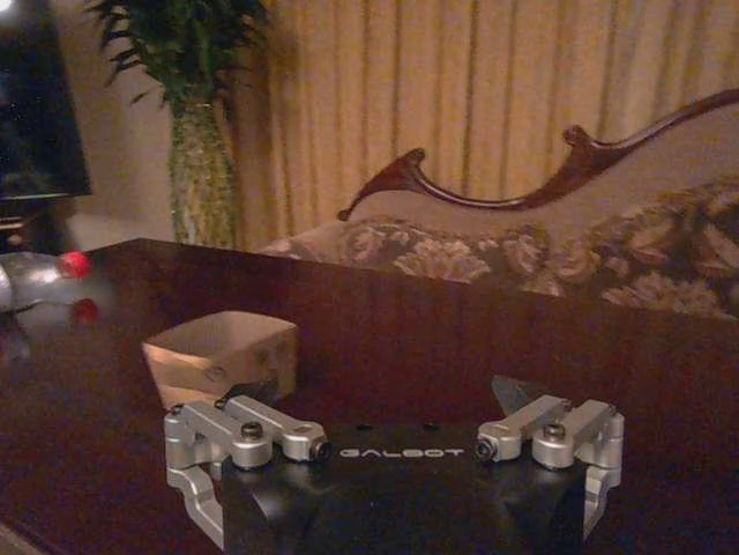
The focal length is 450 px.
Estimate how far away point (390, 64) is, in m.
2.199
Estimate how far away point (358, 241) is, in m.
1.621
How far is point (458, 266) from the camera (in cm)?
149.3
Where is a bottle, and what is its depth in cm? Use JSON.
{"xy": [35, 278], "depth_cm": 50.9}
